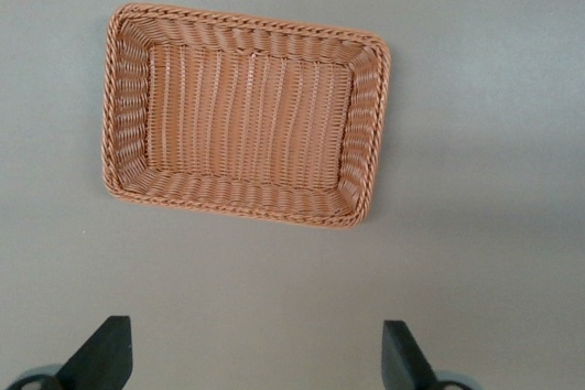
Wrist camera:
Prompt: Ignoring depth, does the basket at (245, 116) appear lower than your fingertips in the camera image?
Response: Nope.

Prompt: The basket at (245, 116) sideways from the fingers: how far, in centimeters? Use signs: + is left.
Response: +4.4

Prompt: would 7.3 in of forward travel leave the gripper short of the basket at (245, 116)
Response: Yep.

